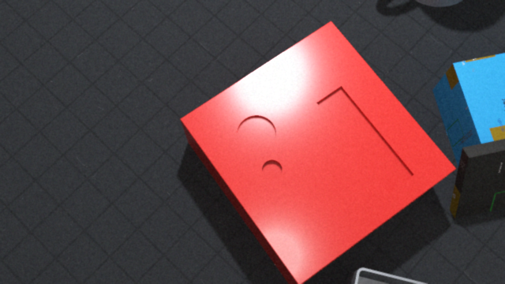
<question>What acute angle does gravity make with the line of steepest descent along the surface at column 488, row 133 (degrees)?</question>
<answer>90</answer>
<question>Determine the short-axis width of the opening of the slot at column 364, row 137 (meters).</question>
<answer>0.027</answer>
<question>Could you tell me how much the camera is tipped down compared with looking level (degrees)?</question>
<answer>72</answer>
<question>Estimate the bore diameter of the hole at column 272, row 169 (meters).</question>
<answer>0.017</answer>
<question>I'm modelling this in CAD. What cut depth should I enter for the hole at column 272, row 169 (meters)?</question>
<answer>0.005</answer>
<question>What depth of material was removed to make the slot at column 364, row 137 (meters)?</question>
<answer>0.004</answer>
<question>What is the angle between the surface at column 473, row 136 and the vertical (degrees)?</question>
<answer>1</answer>
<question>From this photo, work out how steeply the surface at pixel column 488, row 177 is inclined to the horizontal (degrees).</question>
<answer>61</answer>
